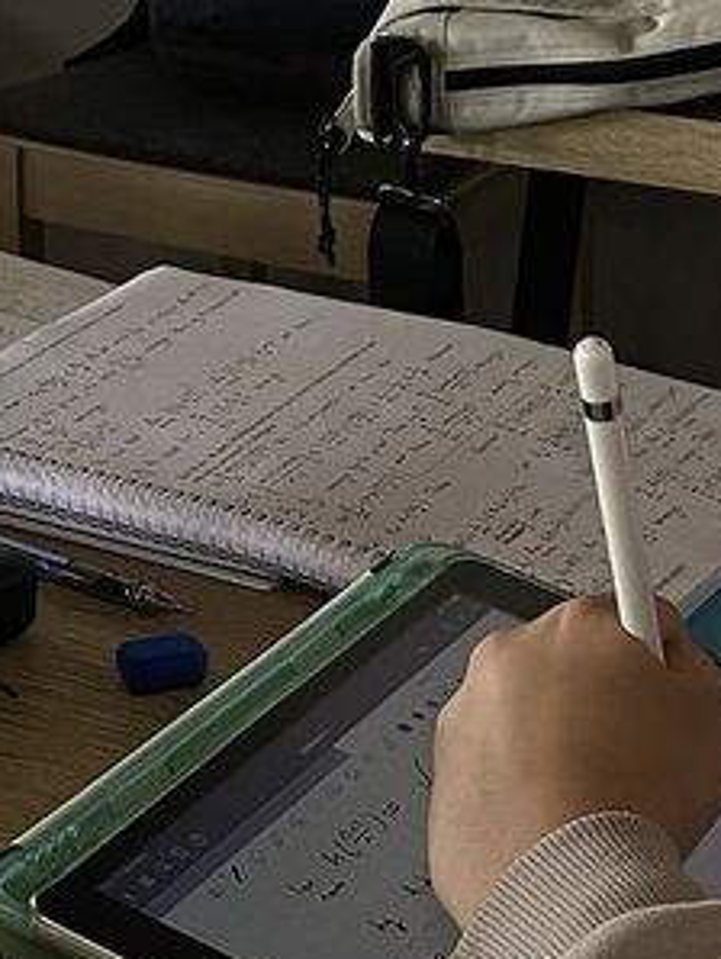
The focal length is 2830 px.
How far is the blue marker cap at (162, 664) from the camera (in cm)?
104.1
